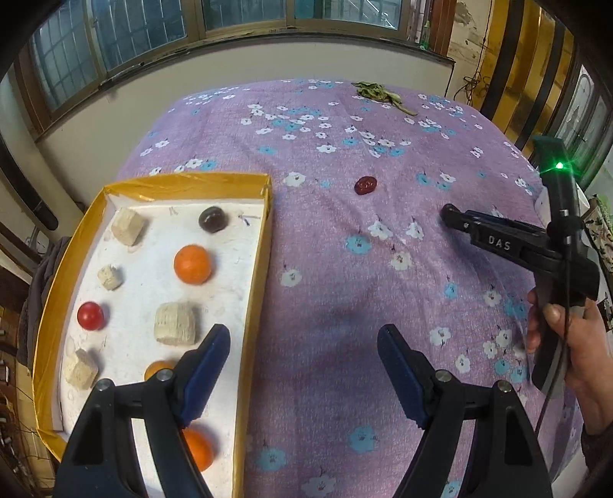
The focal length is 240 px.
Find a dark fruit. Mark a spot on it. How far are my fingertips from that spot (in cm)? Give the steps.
Where the fingertips would meet: at (302, 325), depth: about 13.1 cm
Dark fruit: at (213, 219), depth: about 21.3 cm
Ahead = object depth - fingertip depth = 21.3 - 13.1 = 8.2 cm
Right of the fingertips: about -8.6 cm
Down from the fingertips: about -7.7 cm
Straight-line distance = sqrt(ahead^2 + right^2 + down^2) = sqrt(8.2^2 + (-8.6)^2 + (-7.7)^2) = 14.2 cm
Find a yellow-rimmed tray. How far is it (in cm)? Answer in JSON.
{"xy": [258, 268], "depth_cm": 16.5}
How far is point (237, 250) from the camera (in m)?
0.215
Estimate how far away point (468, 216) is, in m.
0.182
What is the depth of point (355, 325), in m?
0.182
